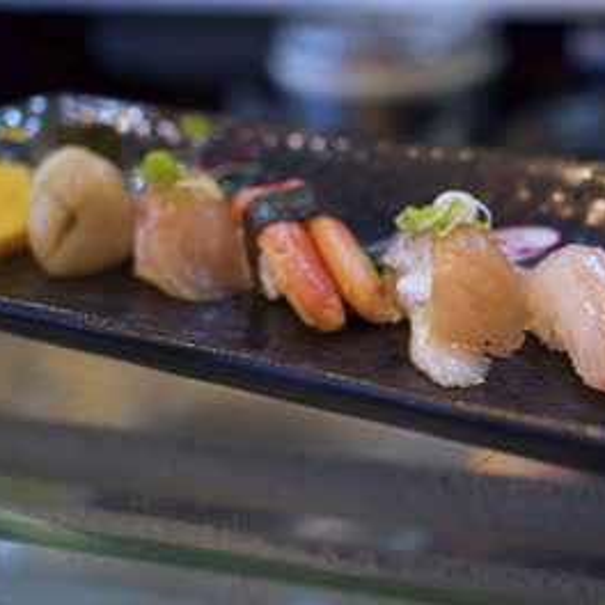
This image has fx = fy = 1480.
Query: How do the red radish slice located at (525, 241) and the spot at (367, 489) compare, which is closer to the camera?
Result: the spot at (367, 489)
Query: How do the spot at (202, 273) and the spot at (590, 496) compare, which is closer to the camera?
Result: the spot at (590, 496)
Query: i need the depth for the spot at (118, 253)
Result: 444mm
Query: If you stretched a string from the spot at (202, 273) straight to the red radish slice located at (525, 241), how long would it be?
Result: 94mm
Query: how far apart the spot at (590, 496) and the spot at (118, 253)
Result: 186mm
